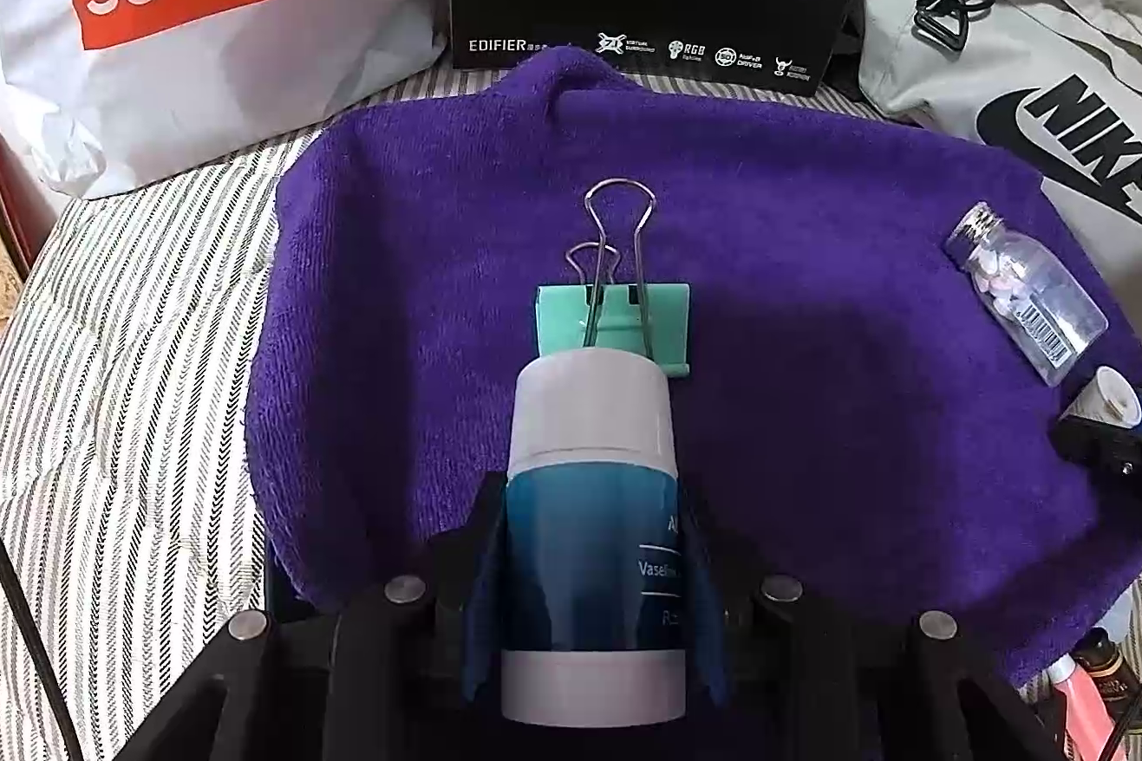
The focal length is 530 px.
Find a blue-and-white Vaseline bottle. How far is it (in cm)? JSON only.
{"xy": [596, 570], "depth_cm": 8.7}
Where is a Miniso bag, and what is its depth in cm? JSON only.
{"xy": [196, 38], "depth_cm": 12.6}
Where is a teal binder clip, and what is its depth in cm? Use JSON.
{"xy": [639, 316], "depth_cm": 14.0}
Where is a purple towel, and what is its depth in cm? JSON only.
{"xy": [860, 422], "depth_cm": 14.9}
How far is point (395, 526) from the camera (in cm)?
11.6
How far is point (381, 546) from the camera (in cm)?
11.0
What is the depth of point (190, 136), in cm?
16.7
